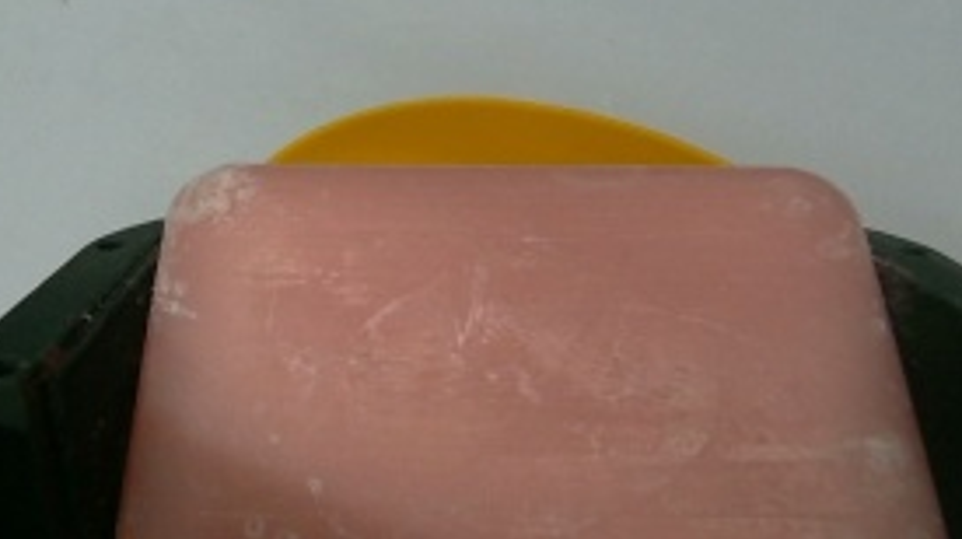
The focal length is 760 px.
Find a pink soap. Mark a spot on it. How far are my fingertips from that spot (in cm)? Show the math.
Where the fingertips would meet: at (496, 278), depth ≈ 11.2 cm
Pink soap: at (526, 421), depth ≈ 6.6 cm
Ahead = object depth - fingertip depth = 6.6 - 11.2 = -4.6 cm
Right of the fingertips ≈ -0.1 cm
Down from the fingertips ≈ 1.0 cm
Straight-line distance = √(ahead² + right² + down²) = √((-4.6)² + (-0.1)² + 1.0²) = 4.7 cm
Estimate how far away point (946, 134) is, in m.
0.190
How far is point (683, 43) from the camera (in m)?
0.212
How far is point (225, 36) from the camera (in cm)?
23.9
